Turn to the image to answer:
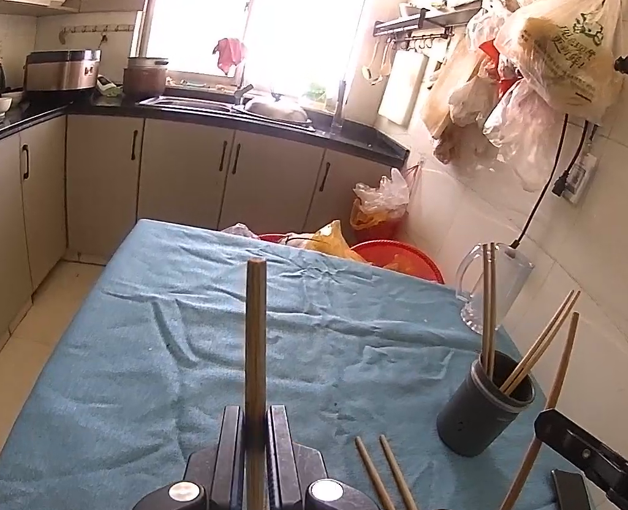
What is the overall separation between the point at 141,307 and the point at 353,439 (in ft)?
0.934

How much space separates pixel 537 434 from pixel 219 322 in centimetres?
36.0

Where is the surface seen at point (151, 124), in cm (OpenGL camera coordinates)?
(-61.9, 54.4, -134.5)

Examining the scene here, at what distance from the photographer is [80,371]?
0.300 metres

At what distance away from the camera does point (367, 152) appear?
1.519 m

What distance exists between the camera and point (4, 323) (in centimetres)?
99.6

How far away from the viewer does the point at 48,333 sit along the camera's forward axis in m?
1.142

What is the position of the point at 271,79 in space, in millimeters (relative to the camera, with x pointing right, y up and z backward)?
(-196, 954, -1878)

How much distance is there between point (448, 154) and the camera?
115.0 cm

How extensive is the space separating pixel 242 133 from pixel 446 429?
131.8 cm

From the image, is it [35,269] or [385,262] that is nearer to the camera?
[385,262]

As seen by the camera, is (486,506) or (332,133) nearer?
(486,506)

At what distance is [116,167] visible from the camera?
1.397 m

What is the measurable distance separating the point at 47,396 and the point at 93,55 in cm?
157.5

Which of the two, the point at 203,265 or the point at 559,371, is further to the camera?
the point at 203,265

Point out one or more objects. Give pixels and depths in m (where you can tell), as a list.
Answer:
- chopstick [256,341]
- blue cloth [136,402]: 0.295 m

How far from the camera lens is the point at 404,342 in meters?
0.515

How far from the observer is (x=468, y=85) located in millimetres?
957
